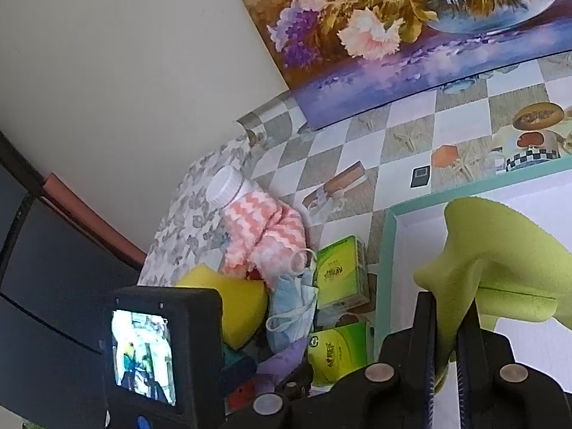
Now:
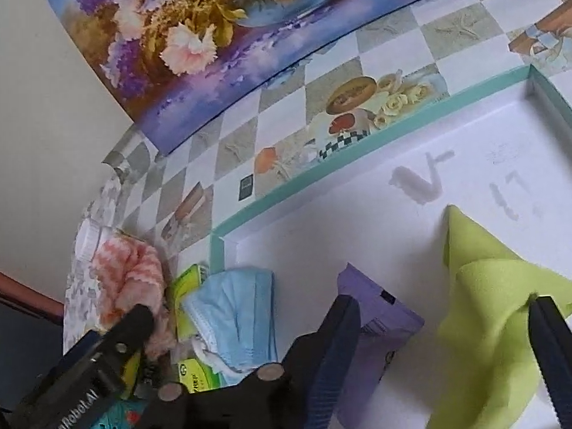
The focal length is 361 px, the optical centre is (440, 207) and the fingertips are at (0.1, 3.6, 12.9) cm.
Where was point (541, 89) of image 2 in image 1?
out of view
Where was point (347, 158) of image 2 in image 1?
[540, 172]
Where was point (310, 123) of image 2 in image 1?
[496, 133]
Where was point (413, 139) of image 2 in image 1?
out of view
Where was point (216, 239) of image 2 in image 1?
[389, 217]
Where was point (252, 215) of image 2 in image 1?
[432, 202]
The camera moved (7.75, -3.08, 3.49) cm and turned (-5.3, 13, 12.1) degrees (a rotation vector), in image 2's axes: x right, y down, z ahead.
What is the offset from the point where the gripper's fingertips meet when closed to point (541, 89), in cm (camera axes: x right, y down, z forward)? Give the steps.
In image 1: out of view, so can't triangulate
Depth by eye ≈ 23.1 cm
Right of the camera ≈ 6.9 cm
Down from the camera ≈ -8.1 cm
Offset = (right, down, depth) − fingertips = (6.9, -8.1, 23.1) − (0.1, 3.6, 12.9) = (6.8, -11.7, 10.2) cm
Between the fingers? no
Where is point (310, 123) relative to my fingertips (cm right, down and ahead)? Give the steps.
In image 1: (496, 133)
Lens distortion: too large to triangulate
Depth by eye ≈ 31.7 cm
Right of the camera ≈ -12.2 cm
Down from the camera ≈ -7.9 cm
Offset = (right, down, depth) − fingertips = (-12.2, -7.9, 31.7) − (0.1, 3.6, 12.9) = (-12.3, -11.5, 18.8) cm
Between the fingers? no
